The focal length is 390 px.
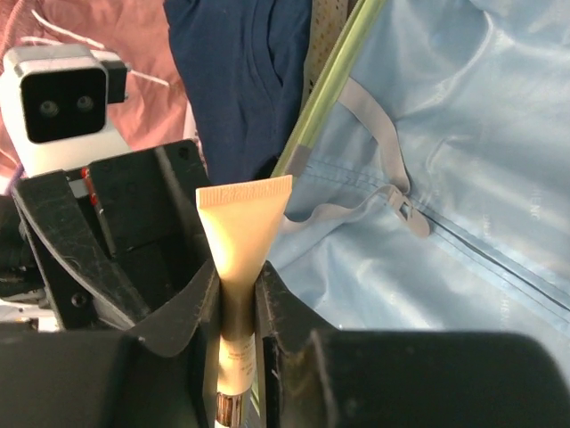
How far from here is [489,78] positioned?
369 millimetres

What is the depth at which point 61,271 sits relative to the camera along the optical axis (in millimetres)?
169

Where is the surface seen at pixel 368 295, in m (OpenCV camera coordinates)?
(0.086, 0.085, 0.412)

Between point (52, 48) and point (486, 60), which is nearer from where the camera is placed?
point (52, 48)

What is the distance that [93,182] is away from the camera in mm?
178

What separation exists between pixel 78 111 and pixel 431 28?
1.024 ft

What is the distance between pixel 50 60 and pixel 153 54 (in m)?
0.465

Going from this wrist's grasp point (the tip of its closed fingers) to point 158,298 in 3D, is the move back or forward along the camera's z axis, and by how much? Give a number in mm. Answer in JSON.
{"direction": "forward", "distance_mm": 30}

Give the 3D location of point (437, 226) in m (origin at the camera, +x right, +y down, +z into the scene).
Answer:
(0.143, 0.012, 0.380)

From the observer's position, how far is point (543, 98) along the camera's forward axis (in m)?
0.335

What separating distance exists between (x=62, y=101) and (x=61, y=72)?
1.5 cm

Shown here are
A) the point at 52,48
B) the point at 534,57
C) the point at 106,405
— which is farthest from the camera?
the point at 534,57

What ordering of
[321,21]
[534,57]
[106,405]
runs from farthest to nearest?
1. [321,21]
2. [534,57]
3. [106,405]

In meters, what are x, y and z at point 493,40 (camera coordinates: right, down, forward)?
(0.187, -0.156, 0.367)

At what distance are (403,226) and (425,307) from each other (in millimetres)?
84

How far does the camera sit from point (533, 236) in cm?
31.6

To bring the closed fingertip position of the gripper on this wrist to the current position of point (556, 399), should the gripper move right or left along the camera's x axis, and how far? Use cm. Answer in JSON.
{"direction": "right", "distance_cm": 4.0}

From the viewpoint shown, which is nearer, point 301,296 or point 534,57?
point 534,57

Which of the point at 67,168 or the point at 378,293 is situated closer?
the point at 67,168

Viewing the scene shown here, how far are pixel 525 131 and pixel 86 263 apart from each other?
34.6cm

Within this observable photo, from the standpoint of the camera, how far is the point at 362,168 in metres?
0.426

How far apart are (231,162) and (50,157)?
12.86 inches

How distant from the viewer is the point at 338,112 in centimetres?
37.3

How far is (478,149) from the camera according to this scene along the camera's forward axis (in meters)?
0.355

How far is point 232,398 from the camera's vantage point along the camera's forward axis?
130mm

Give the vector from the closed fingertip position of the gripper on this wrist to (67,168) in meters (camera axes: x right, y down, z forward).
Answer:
(-0.094, -0.044, 0.041)

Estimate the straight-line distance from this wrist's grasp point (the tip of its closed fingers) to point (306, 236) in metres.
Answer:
0.289
